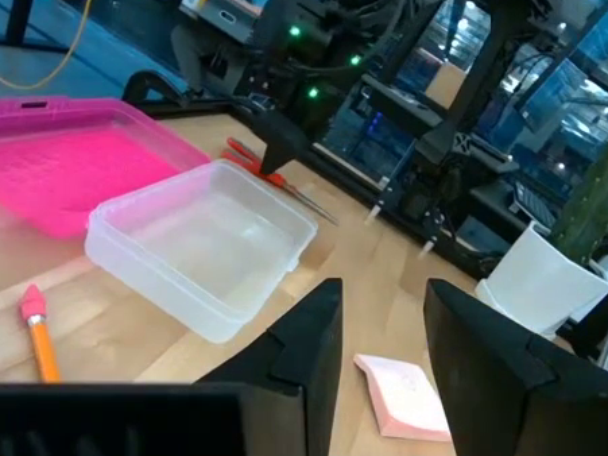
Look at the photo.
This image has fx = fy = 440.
Is the point at (409, 444) out past 200mm from the camera? Yes.
In this photo, does the point at (7, 72) lie less than 1000mm from the point the shot was taken from? No.
Next: the point at (154, 74) or the point at (151, 124), which is closer to the camera? The point at (151, 124).
Between the point at (88, 375) and the point at (403, 391), what's closest to the camera? The point at (88, 375).
